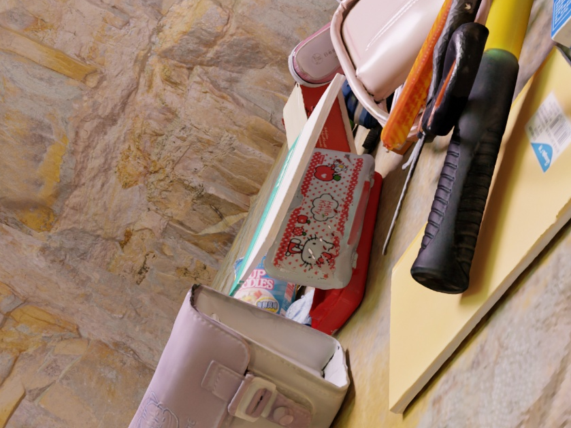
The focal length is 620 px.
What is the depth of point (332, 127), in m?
0.782
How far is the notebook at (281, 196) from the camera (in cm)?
63.0
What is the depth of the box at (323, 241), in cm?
63.6
